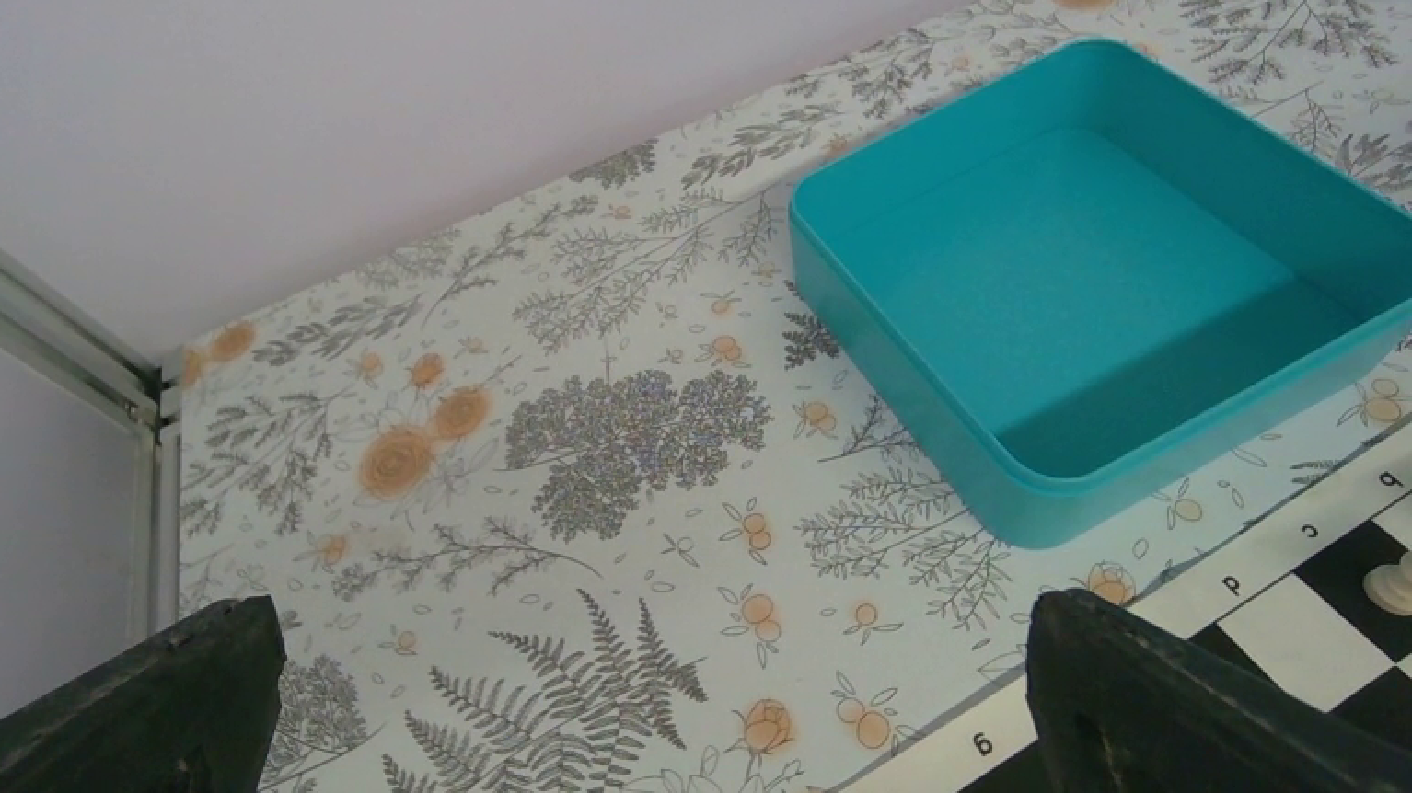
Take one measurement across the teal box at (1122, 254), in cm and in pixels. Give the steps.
True size ≈ 19.5 cm
Endpoints: (878, 391), (1306, 153)
Size in pixels = √((1306 − 878)² + (391 − 153)²) = 490 px
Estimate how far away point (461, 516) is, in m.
0.38
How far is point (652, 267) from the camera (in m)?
0.44
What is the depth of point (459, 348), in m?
0.44
